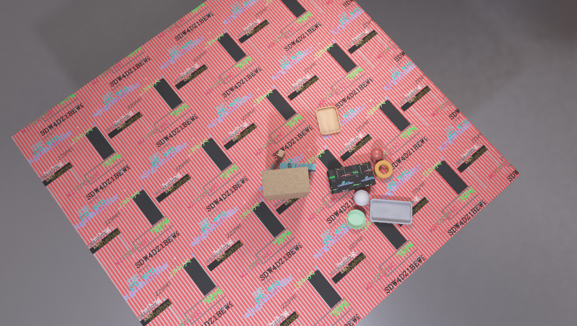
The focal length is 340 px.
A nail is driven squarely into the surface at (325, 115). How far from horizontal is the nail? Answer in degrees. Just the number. 90
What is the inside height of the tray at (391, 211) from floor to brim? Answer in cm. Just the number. 0.8
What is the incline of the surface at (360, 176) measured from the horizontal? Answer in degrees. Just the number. 0
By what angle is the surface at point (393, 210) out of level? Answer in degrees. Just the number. 0
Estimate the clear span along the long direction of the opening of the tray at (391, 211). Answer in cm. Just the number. 11.8
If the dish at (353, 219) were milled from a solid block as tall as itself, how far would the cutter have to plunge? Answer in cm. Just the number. 1.0
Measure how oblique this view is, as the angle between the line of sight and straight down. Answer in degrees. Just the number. 11
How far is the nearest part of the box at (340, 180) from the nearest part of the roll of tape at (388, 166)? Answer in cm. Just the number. 1.1
